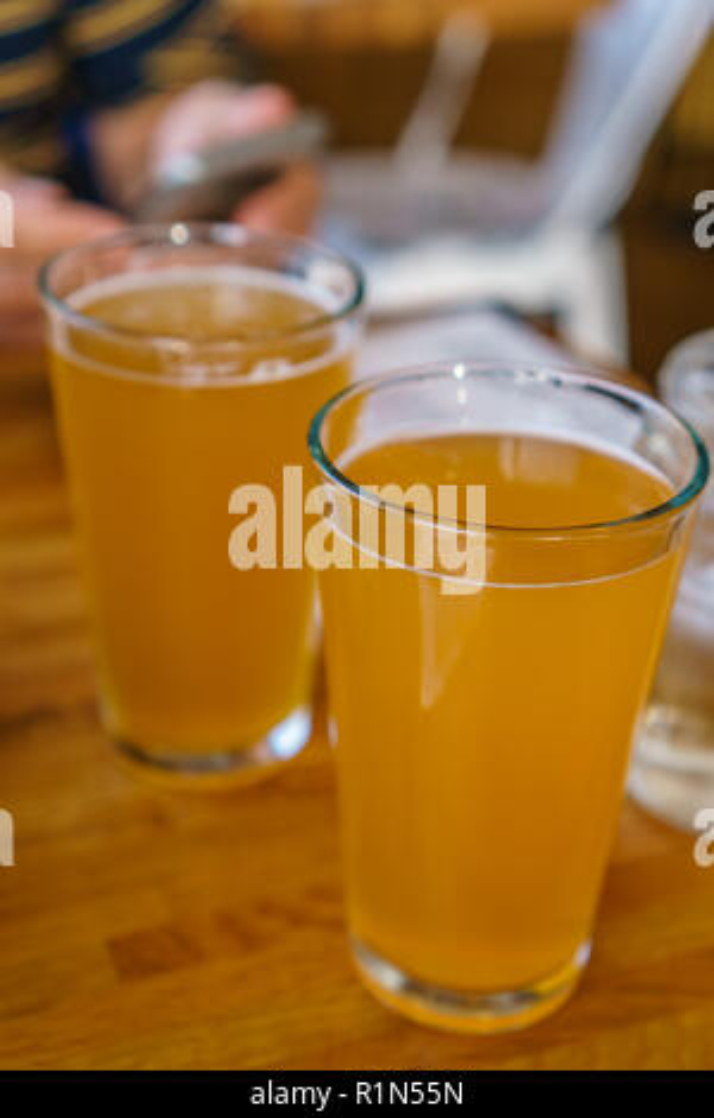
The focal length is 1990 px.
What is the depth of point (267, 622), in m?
0.56
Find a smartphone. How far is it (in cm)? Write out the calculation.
Location: (229, 172)
Edges: (134, 217), (327, 124)
Apparent size = sqrt((327 - 134)^2 + (217 - 124)^2) = 214 px
Physical size ≈ 8.2 cm
Depth = focal length * physical size / apparent size = 1990 * 8.2 / 214 = 76.3 cm
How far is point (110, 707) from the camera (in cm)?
58.1
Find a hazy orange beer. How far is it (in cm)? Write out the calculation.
Location: (493, 674)
Edges: (455, 1026), (527, 369)
Apparent size = sqrt((527 - 455)^2 + (1026 - 369)^2) = 661 px
Physical size ≈ 15.8 cm
Depth = focal length * physical size / apparent size = 1990 * 15.8 / 661 = 47.6 cm
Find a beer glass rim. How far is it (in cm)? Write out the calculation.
Location: (210, 241)
Edges: (39, 277), (362, 284)
Apparent size = sqrt((362 - 39)^2 + (284 - 277)^2) = 323 px
Physical size ≈ 9.5 cm
Depth = focal length * physical size / apparent size = 1990 * 9.5 / 323 = 58.5 cm
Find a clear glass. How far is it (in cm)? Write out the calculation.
Location: (170, 472)
Edges: (193, 229), (203, 786)
Apparent size = sqrt((203 - 193)^2 + (786 - 229)^2) = 557 px
Physical size ≈ 15.5 cm
Depth = focal length * physical size / apparent size = 1990 * 15.5 / 557 = 55.4 cm
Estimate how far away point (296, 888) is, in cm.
52.8
